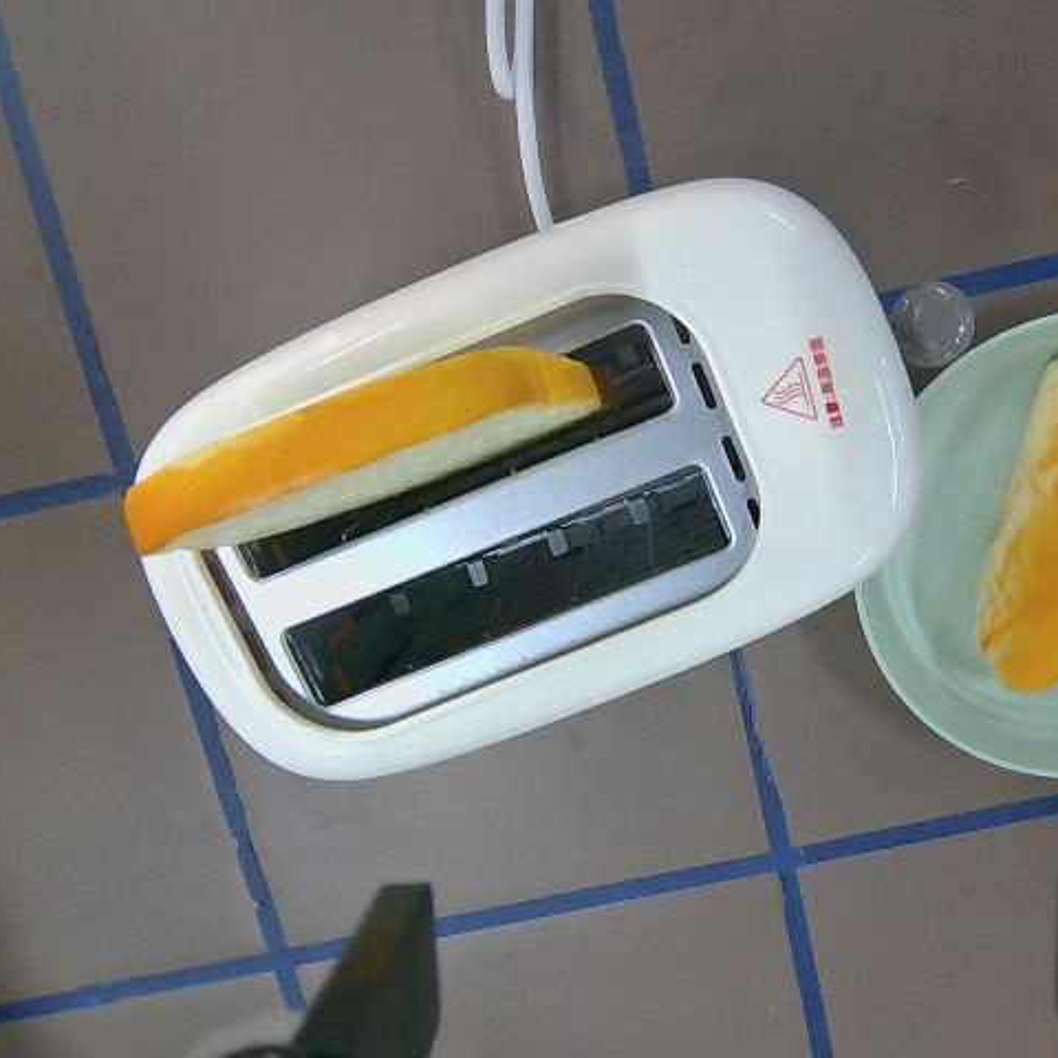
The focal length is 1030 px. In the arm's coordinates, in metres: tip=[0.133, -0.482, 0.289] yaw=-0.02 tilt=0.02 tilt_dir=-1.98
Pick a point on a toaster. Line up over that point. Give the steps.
Toaster: at (536, 510)
Where the gripper would land: (710, 666)
Gap right in the picture ≈ -0.048 m
Gap up in the picture ≈ 0.047 m
Picture right, in the arm's axes = (cos(yaw), sin(yaw)) = (cos(-0.02), sin(-0.02)) = (1.000, -0.020)
Picture up, in the arm's axes = (-sin(yaw), cos(yaw)) = (0.020, 1.000)
Move = gap right * picture right + gap up * picture up = -0.048 * (1.000, -0.020) + 0.047 * (0.020, 1.000) = (-0.047, 0.048) m
Goal = tip + move = (0.133, -0.482) + (-0.047, 0.048) = (0.086, -0.434) m
Distance to move = sqrt((-0.047)^2 + 0.048^2) = 0.067 m
Lined up already (within 0.02 m)? 0.067 >= 0.02, so no
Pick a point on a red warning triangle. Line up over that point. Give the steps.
Red warning triangle: at (794, 393)
Where the gripper would land: (710, 666)
Gap right in the picture ≈ 0.023 m
Gap up in the picture ≈ 0.077 m
Picture right, in the arm's axes = (cos(yaw), sin(yaw)) = (cos(-0.02), sin(-0.02)) = (1.000, -0.020)
Picture up, in the arm's axes = (-sin(yaw), cos(yaw)) = (0.020, 1.000)
Move = gap right * picture right + gap up * picture up = 0.023 * (1.000, -0.020) + 0.077 * (0.020, 1.000) = (0.025, 0.077) m
Goal = tip + move = (0.133, -0.482) + (0.025, 0.077) = (0.158, -0.405) m
Distance to move = sqrt(0.025^2 + 0.077^2) = 0.081 m
Lined up already (within 0.02 m)? 0.081 >= 0.02, so no
